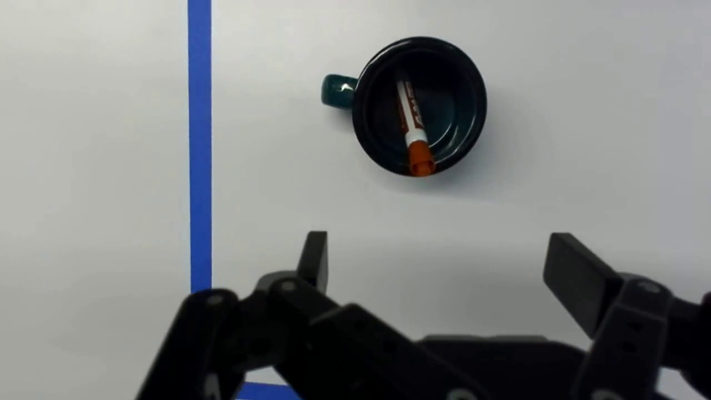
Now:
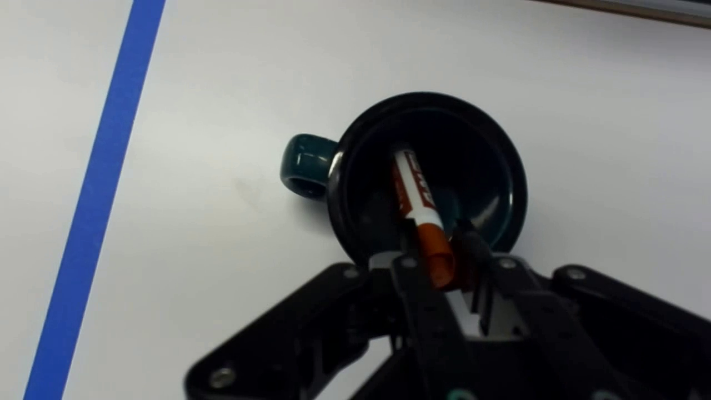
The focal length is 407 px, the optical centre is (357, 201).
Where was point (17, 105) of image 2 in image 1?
[129, 54]
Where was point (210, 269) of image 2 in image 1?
[282, 162]
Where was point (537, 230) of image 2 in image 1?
[517, 118]
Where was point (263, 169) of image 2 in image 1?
[308, 88]
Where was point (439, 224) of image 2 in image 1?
[425, 140]
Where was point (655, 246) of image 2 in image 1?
[612, 124]
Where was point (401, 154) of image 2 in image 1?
[401, 83]
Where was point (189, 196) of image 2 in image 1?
[260, 112]
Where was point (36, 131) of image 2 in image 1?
[148, 73]
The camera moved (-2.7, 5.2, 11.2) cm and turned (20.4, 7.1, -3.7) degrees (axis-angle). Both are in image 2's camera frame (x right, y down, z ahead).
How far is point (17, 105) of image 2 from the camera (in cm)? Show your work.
In image 1: (129, 54)
Lens distortion: small
Without the rotation = (129, 54) rotated by (-20.4, -7.1, 3.7) degrees = (82, 184)
Shift in y = 184 − 105 = 79 px
Pixels from centre = 184 − 201 = -17 px
Depth = (focal length × move down − pixels from centre × move ahead) / shift = (407 × 5.2 − (-17) × 11.2) / 79 = (2116.4 − (-190.4)) / 79 = 2306.8 / 79 = 29.2 cm
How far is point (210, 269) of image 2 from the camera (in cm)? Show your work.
In image 1: (282, 162)
Lens distortion: small
Without the rotation = (282, 162) rotated by (-20.4, -7.1, 3.7) degrees = (223, 304)
Shift in y = 304 − 269 = 35 px
Pixels from centre = 304 − 201 = 103 px
Depth = (focal length × move down − pixels from centre × move ahead) / shift = (407 × 5.2 − 103 × 11.2) / 35 = (2116.4 − 1153.6) / 35 = 962.8 / 35 = 27.5 cm
